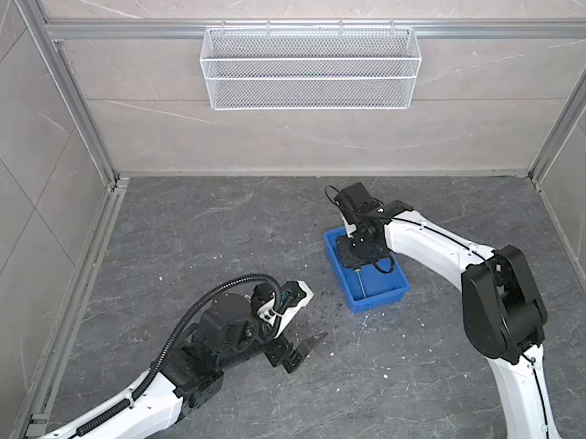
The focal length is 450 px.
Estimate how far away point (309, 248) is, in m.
1.081
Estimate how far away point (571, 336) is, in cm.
93.9
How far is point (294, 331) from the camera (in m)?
0.944
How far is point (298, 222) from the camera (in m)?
1.133
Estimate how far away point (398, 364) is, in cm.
89.9
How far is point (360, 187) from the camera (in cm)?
83.7
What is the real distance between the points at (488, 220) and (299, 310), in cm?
67.5
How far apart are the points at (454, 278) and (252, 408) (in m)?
0.467
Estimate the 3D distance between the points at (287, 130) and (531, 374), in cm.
78.7
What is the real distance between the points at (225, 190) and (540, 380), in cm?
84.8
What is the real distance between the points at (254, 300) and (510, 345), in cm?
37.8
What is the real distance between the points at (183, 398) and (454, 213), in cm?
83.1
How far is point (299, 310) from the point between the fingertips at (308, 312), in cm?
10.7
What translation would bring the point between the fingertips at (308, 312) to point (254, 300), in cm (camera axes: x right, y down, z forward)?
-8.8, -3.4, -6.1
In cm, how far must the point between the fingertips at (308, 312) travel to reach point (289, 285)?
14.0
